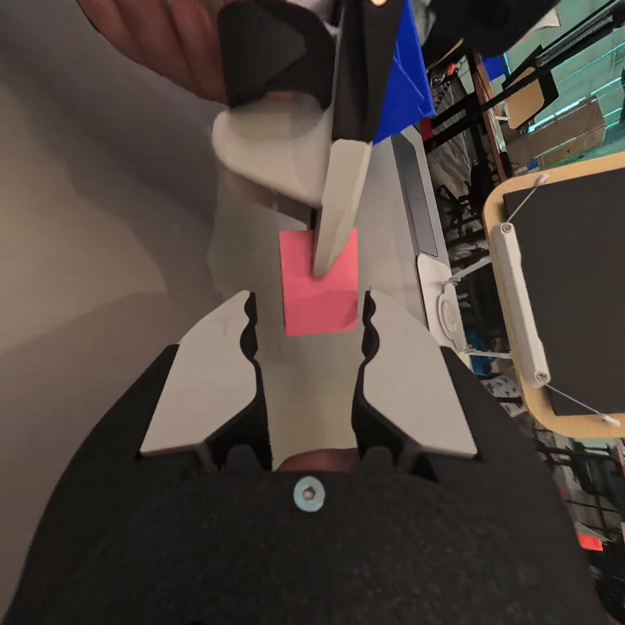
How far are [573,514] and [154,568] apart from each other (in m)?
5.868

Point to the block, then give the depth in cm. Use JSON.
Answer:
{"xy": [321, 307], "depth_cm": 13.3}

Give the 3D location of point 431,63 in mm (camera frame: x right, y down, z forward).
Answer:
(477, -996, 1049)

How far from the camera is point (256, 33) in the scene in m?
0.078

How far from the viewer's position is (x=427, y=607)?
0.037m

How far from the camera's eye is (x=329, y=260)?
0.121m

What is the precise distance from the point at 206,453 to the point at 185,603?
0.087 ft

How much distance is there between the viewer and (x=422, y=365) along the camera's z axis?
0.272ft

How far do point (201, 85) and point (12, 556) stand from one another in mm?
212

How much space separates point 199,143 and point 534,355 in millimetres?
411

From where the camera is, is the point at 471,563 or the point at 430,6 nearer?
the point at 471,563

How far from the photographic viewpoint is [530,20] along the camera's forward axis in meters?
0.119

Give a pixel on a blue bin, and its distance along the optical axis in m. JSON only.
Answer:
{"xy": [402, 84], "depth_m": 0.279}

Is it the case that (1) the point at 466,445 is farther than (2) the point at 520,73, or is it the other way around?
(2) the point at 520,73

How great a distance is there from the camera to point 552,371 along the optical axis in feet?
1.036

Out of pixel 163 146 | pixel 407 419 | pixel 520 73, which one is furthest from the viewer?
pixel 520 73

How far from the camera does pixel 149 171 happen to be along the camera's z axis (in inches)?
6.80

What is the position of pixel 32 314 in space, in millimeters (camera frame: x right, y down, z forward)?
(-131, 1, 123)

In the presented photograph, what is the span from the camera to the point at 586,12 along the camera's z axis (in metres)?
4.465
